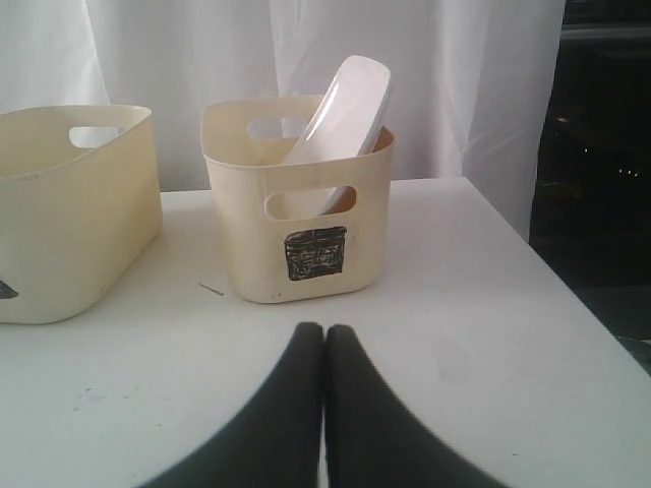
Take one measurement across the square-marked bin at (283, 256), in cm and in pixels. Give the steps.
Real size ≈ 15.1 cm
Opposite edges: (216, 205), (389, 190)
Apparent size = sqrt((389 - 216)^2 + (205 - 190)^2) = 174 px
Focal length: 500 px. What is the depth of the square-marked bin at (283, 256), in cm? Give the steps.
Depth = focal length * real size / apparent size = 500 * 15.1 / 174 = 43.4 cm
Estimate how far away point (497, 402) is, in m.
0.350
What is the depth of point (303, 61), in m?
0.714
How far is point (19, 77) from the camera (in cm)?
70.2
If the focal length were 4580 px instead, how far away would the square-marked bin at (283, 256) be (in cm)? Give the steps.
Depth = focal length * real size / apparent size = 4580 * 15.1 / 174 = 397.5 cm
